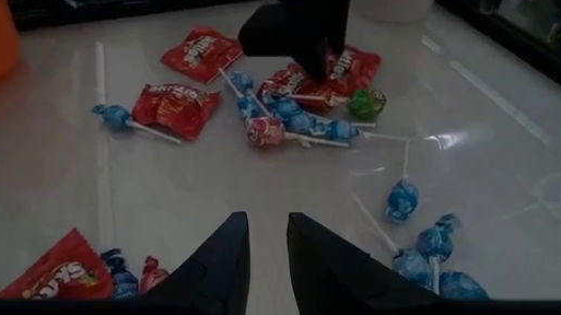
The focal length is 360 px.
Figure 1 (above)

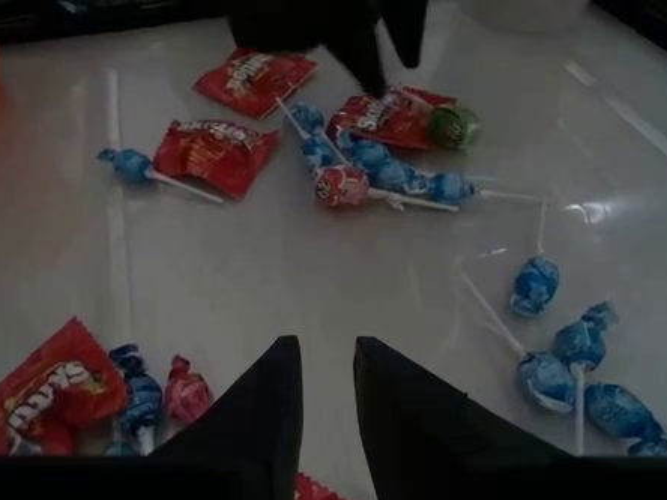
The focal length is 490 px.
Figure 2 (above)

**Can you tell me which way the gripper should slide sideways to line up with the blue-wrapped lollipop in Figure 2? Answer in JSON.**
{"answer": "right"}

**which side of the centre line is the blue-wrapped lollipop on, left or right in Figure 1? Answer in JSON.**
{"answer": "right"}

